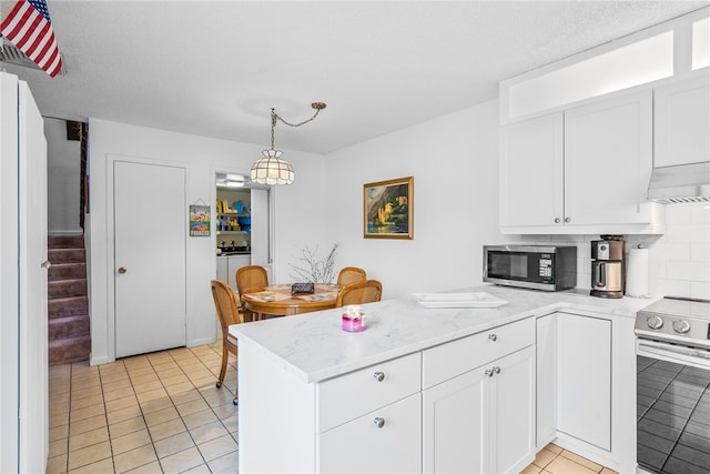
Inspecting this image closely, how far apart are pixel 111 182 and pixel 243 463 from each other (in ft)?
11.1

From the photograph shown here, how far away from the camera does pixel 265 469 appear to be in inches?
55.4

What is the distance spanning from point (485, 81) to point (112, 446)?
3.60 metres

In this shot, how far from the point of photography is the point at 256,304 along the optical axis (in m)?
2.91

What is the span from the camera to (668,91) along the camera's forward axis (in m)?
1.95

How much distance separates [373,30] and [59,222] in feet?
20.0

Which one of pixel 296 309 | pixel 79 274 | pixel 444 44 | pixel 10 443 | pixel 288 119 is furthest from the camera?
pixel 79 274

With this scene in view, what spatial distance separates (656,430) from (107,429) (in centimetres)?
331

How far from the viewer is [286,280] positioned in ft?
16.5

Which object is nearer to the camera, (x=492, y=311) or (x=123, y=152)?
(x=492, y=311)

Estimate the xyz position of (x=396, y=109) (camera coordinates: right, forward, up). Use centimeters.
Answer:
(39, 338, 120)

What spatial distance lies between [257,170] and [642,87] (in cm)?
266

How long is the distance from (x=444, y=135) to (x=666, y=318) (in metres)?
2.36

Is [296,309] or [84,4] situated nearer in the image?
[84,4]

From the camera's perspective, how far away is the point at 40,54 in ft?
5.60

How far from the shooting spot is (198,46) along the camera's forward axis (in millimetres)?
2229

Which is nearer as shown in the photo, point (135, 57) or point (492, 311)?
point (492, 311)

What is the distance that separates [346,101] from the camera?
3.18 m

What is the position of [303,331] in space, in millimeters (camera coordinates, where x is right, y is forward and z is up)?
(-225, 1562, -410)

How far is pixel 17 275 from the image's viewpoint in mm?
1340

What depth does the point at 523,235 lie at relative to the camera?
2.93 metres

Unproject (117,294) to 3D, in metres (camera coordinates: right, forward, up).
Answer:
(-2.55, 3.84, -0.62)

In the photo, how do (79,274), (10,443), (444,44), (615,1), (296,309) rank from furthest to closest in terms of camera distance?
(79,274), (296,309), (444,44), (615,1), (10,443)
